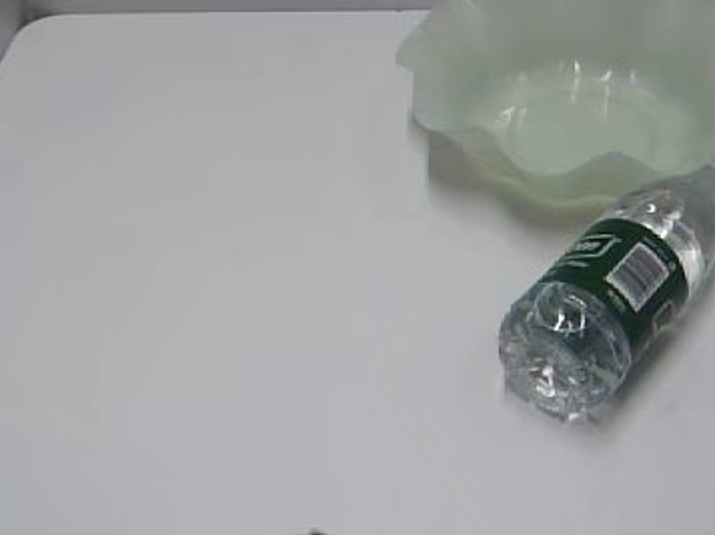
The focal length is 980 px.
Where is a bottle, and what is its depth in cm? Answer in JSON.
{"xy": [615, 289], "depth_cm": 42.1}
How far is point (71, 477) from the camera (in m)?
0.429
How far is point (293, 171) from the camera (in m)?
0.578
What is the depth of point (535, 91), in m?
0.633
